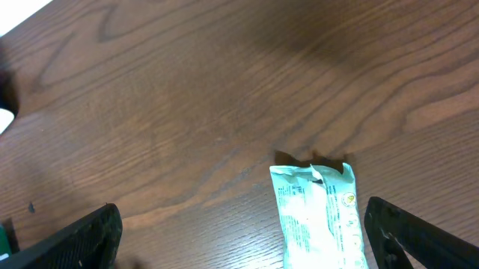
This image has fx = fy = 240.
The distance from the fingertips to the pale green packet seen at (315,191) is six inches.
